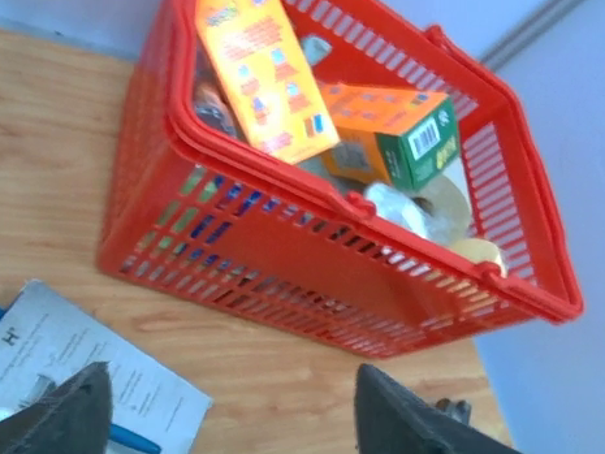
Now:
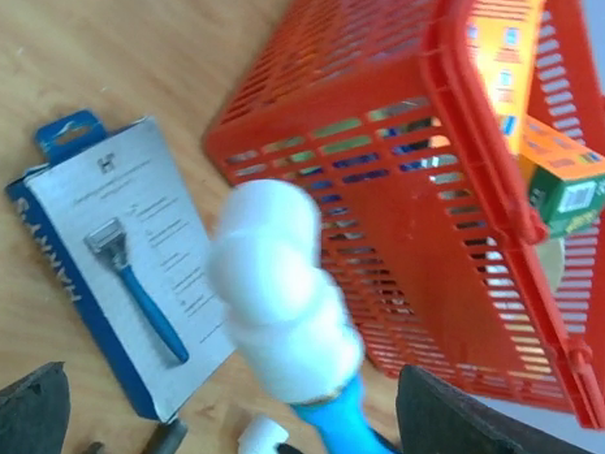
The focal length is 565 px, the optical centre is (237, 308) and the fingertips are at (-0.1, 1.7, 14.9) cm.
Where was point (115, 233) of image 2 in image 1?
[44, 386]
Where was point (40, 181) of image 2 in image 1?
out of view
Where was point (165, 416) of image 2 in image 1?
out of view
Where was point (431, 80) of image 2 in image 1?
[188, 156]
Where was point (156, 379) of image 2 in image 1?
out of view
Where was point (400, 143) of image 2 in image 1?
[218, 199]
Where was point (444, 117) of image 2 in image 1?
[222, 173]
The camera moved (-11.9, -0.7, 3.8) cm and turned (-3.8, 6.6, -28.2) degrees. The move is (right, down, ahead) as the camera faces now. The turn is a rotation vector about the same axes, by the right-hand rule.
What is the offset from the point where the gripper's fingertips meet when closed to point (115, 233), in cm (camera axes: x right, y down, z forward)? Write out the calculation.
Match in image 1: (44, 386)
Lens distortion: small
Without the rotation = (44, 386) rotated by (3.8, -6.6, 28.2) degrees = (-35, 231)
Disparity in x = -35 - 115 = -150 px
Pixels from centre = -35 - 237 = -272 px
Depth = (focal length * move right - pixels from centre * move ahead) / disparity = (565 * (-11.9) - (-272) * 3.8) / (-150) = (-6723.5 - (-1033.6)) / (-150) = -5689.9 / (-150) = 37.9 cm
Right of the camera = (x - centre x) * depth / focal length = (115 - 237) * 37.9 / 565 = -8.2 cm
Down from the camera = (y - centre y) * depth / focal length = (233 - 308) * 37.9 / 565 = -5.0 cm
Offset = (right, down, depth) - fingertips = (-8.2, -5.0, 37.9) - (-0.1, 1.7, 14.9) = (-8.1, -6.7, 23.0) cm
Is that point where the fingertips would close? no
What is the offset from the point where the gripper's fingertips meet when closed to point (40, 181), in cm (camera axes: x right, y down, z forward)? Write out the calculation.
Match in image 1: out of view, so can't triangulate
Depth ~ 33.8 cm
Right of the camera ~ -11.9 cm
Down from the camera ~ -7.7 cm
Offset = (right, down, depth) - fingertips = (-11.9, -7.7, 33.8) - (-0.1, 1.7, 14.9) = (-11.8, -9.4, 18.9) cm
Is that point where the fingertips would close? no
